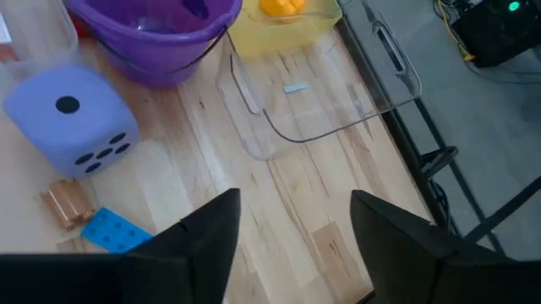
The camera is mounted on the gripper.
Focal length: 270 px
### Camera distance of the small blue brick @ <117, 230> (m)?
Roughly 0.279 m.

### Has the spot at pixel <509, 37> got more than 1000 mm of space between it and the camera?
Yes.

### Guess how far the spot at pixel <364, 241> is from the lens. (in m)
Roughly 0.093 m.

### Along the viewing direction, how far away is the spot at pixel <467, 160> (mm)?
Roughly 1918 mm.

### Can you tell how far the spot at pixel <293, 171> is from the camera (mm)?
Roughly 392 mm.

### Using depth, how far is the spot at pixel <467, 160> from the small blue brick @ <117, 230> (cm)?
Roughly 224.9 cm.

